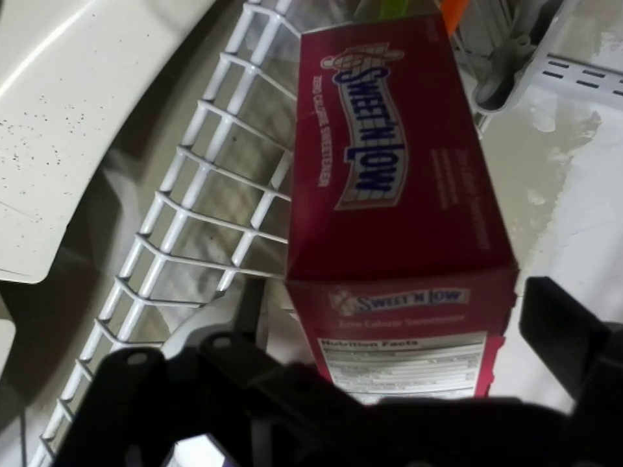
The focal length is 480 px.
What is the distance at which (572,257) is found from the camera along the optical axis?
43.0cm

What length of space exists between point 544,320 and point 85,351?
0.723ft

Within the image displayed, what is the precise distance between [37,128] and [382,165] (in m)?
0.337

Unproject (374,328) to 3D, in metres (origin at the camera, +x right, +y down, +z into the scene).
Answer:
(0.020, 0.030, 0.151)

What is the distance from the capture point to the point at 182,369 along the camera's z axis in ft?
0.367

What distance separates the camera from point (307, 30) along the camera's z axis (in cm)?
22.7

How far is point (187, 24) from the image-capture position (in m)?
0.394

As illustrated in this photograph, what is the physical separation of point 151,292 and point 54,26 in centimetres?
23.8

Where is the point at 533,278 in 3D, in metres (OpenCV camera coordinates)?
(0.071, 0.014, 0.154)

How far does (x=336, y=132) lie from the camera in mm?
172

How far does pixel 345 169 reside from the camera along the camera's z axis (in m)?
0.159

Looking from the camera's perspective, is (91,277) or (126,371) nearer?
(126,371)

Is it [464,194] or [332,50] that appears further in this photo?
[332,50]

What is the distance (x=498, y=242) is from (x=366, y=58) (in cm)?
10.4

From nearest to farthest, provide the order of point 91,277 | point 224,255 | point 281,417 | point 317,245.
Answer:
point 281,417 < point 317,245 < point 224,255 < point 91,277

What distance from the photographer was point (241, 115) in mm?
228

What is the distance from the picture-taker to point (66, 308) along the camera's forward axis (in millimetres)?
804

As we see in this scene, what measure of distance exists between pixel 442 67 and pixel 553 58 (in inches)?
13.21

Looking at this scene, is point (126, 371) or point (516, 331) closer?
point (126, 371)

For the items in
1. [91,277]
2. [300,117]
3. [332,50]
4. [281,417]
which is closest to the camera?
[281,417]

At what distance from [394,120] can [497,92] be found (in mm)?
256

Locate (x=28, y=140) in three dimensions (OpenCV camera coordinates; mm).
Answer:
(-228, -75, 382)

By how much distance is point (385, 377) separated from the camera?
177 mm
